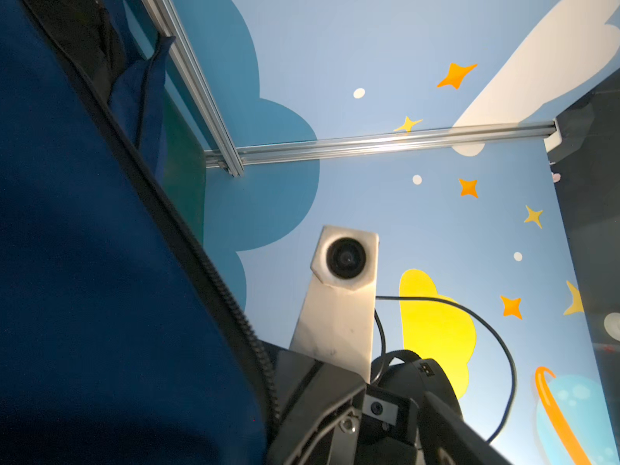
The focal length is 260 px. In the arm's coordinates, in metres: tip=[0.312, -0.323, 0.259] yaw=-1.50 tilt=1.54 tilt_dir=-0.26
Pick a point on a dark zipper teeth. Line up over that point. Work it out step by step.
Dark zipper teeth: at (275, 401)
Spot straight below the gripper: (284, 406)
Offset right in the image ≈ -0.022 m
Offset up in the image ≈ -0.004 m
Image right, in the arm's axes = (cos(yaw), sin(yaw)) = (cos(-1.50), sin(-1.50)) = (0.071, -0.997)
Image up, in the arm's axes = (-sin(yaw), cos(yaw)) = (0.997, 0.071)
Move = offset right · image right + offset up · image up = -0.022 · (0.071, -0.997) + (-0.004) · (0.997, 0.071) = (-0.006, 0.022) m
Goal = tip + move = (0.312, -0.323) + (-0.006, 0.022) = (0.306, -0.301) m
Distance to move = √((-0.006)² + 0.022²) = 0.023 m
Lined up already (within 0.02 m)? 0.023 ≥ 0.02, so no
